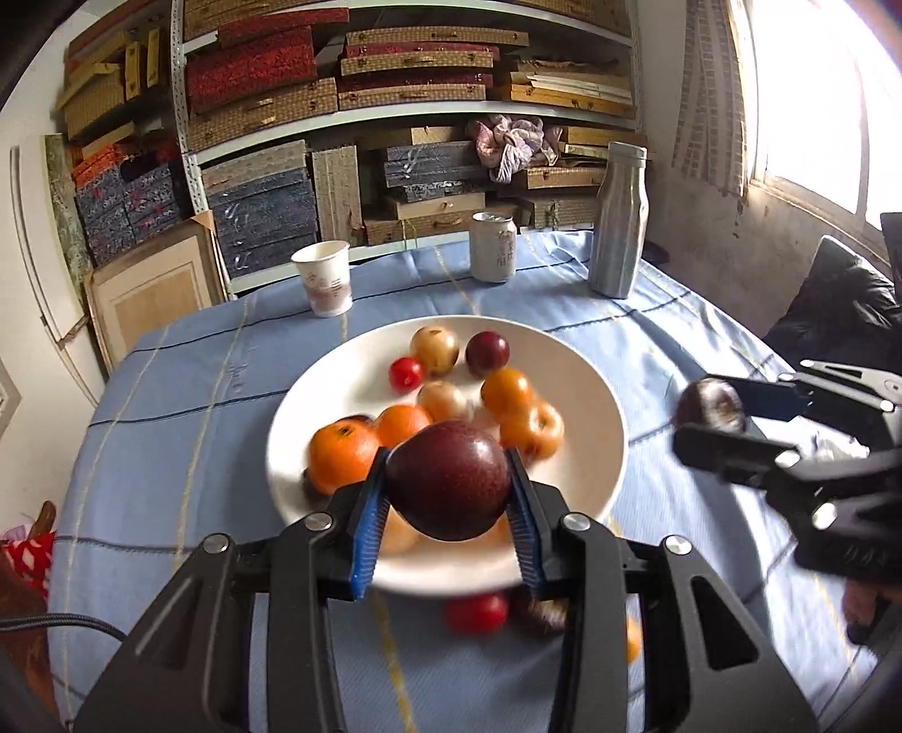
Let me know the depth of the tablecloth located at x=169, y=451. Report lengths in cm. Round it.
=> 25
How far is the dark red fruit located at x=447, y=480 from where the picture was taken? Report lengths in cm. Round it.
=> 9
Please report the distance between the lens and the bowl located at x=585, y=394. Report lengths in cm. Round it.
=> 26
Width across the dark red fruit located at x=447, y=480, please. Report lengths in cm. Round it.
=> 4
